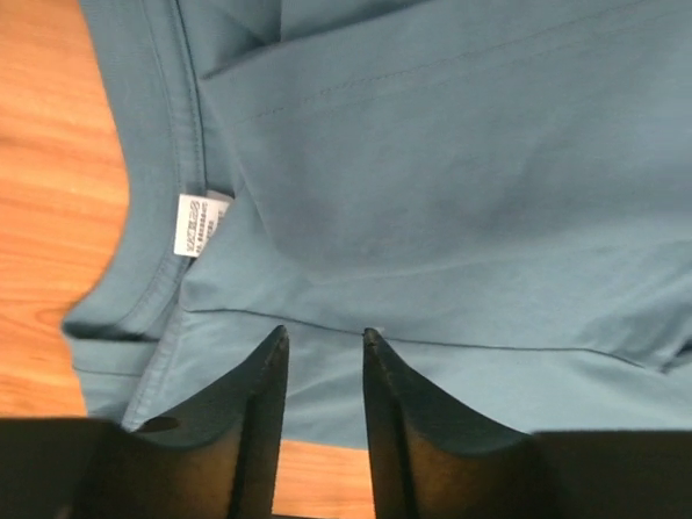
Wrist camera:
(1) Are my fingertips within 0.03 m of the small white label? Write 1 for yes and 0 for no.
Solution: 0
(2) In image terms, is the fabric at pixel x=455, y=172 left of the end effector? Write 1 for yes and 0 for no.
Solution: 0
(3) Along the approach axis only, how far from the fingertips to the fabric? Measure in m.
Solution: approx. 0.056 m
